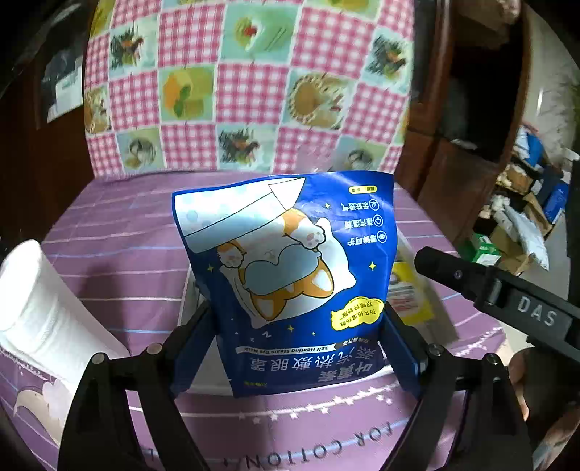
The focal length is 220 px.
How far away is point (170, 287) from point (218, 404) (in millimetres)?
144

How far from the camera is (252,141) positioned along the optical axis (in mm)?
409

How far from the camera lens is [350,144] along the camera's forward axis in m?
0.429

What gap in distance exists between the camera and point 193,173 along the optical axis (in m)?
0.435

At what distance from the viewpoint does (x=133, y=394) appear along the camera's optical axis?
0.423 feet

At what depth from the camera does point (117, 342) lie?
0.490 ft

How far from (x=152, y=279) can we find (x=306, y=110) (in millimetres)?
374

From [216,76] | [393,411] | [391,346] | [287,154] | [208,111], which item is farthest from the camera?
[287,154]

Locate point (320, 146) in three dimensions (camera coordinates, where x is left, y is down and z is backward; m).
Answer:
(-0.054, -0.201, -0.432)

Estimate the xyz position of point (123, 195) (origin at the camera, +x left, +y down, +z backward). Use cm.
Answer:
(36.7, -10.3, -36.3)

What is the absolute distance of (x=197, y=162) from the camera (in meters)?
0.428

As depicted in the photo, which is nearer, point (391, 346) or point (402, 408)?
point (391, 346)

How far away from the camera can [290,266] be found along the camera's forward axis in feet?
0.296

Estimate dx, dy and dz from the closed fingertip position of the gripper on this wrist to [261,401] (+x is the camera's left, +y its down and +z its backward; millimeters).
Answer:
(28, 101, -24)

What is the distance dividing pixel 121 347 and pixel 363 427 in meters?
0.238

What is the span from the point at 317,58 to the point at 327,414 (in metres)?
0.472

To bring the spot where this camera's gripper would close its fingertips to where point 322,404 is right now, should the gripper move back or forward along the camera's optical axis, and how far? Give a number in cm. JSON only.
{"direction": "forward", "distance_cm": 2.5}

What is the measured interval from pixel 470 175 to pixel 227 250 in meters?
0.745

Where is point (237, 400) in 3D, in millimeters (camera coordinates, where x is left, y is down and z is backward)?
(49, 135, -151)

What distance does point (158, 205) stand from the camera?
0.344 meters

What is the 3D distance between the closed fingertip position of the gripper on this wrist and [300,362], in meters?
0.040

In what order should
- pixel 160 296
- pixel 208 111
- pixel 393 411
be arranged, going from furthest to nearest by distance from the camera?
1. pixel 208 111
2. pixel 160 296
3. pixel 393 411

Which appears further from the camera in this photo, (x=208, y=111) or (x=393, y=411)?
(x=208, y=111)

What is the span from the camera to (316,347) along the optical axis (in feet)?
0.318

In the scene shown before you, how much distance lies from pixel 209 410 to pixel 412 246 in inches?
13.98

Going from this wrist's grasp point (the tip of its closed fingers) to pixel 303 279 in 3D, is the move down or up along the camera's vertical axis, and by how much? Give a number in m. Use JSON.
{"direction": "up", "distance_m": 0.020}
